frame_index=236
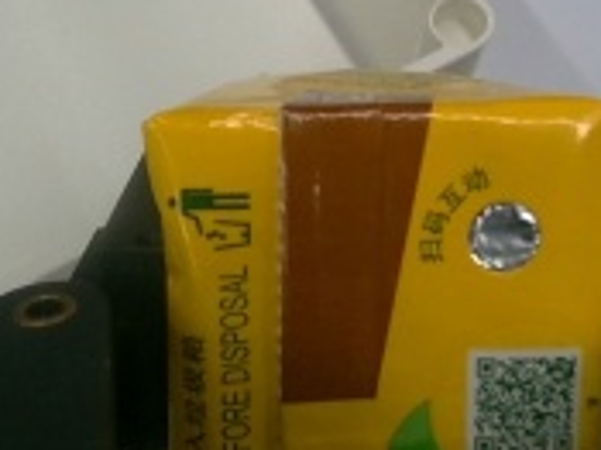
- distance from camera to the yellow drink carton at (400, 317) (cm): 7
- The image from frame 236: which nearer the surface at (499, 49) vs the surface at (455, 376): surface at (455, 376)
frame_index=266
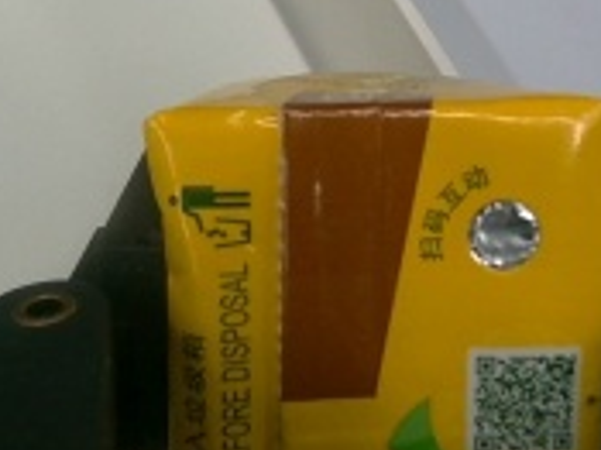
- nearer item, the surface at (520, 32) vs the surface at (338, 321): surface at (338, 321)
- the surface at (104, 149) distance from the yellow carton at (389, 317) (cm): 25
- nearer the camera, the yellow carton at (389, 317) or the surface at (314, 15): yellow carton at (389, 317)
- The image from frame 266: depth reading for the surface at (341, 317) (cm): 7
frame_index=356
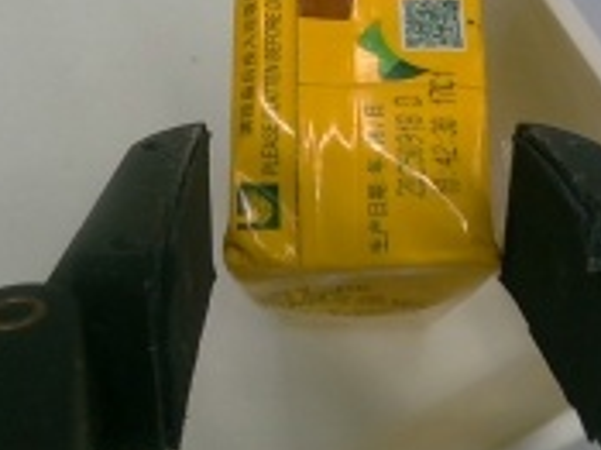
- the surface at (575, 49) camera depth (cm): 14
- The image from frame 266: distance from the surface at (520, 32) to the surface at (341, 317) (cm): 27
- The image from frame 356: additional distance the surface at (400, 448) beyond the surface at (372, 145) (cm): 8
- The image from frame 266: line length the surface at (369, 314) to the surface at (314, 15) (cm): 25
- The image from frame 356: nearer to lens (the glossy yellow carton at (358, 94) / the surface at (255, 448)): glossy yellow carton at (358, 94)
